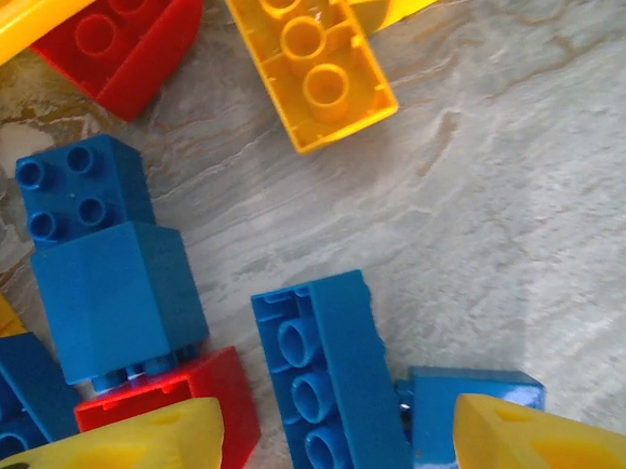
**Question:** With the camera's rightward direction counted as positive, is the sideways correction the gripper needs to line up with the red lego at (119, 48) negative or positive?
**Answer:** Negative

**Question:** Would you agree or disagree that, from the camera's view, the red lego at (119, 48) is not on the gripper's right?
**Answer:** Agree

